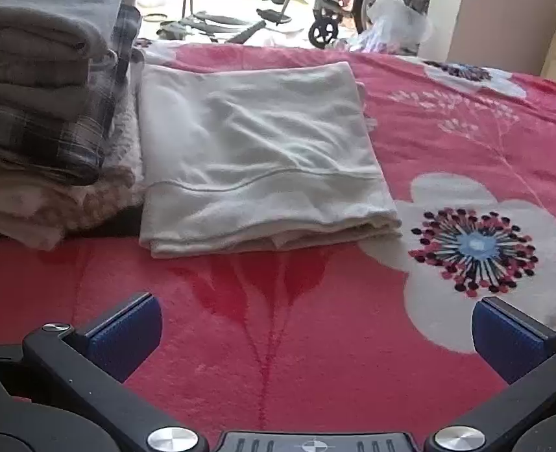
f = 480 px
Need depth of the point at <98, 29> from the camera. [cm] 30.4 cm
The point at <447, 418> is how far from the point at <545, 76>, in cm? 170.9 cm
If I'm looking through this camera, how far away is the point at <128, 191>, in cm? 38.9 cm
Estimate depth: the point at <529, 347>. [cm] 10.2 cm
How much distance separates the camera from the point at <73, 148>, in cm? 32.5 cm
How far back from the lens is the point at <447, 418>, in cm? 28.7 cm
